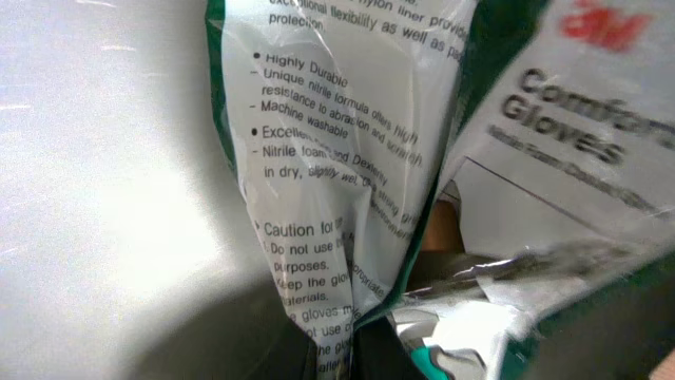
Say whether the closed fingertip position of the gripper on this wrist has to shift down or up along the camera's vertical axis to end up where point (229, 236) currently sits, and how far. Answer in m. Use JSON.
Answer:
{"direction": "up", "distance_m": 0.018}

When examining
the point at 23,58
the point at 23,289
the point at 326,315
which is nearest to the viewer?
the point at 326,315

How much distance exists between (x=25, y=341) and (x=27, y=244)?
4.1cm

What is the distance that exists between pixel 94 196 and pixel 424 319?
0.108 metres

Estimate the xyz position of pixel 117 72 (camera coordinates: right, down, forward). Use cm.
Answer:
(-6.6, -3.5, 10.0)

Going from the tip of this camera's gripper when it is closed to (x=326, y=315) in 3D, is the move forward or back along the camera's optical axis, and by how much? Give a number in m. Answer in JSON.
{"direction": "back", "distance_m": 0.023}

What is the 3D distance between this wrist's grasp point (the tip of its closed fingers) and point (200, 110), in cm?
7.3

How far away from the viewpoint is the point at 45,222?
0.112 meters

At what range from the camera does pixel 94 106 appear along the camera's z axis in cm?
10.2

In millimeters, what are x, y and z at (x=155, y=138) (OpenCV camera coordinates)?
(-57, -16, 106)

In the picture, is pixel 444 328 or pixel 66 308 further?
pixel 66 308

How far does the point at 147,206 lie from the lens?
11.2 cm

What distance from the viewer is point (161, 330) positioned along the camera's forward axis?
0.125 metres

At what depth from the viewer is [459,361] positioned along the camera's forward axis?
94 mm

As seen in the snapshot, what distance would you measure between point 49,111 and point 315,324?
0.333ft

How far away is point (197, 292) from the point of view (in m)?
0.122

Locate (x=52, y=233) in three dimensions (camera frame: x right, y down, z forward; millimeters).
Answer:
(-96, 14, 113)

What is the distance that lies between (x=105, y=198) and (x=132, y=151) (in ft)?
0.062

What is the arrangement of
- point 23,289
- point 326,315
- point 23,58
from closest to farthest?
point 326,315, point 23,58, point 23,289

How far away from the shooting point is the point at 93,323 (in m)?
0.124

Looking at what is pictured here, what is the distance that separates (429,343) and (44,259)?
129mm

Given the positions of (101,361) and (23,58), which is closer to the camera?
(23,58)

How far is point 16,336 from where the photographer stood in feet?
0.411

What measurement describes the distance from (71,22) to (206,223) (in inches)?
2.70

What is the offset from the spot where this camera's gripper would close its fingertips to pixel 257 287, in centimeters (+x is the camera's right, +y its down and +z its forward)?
(-2.9, 0.1, 2.8)

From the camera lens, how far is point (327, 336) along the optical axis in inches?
2.77
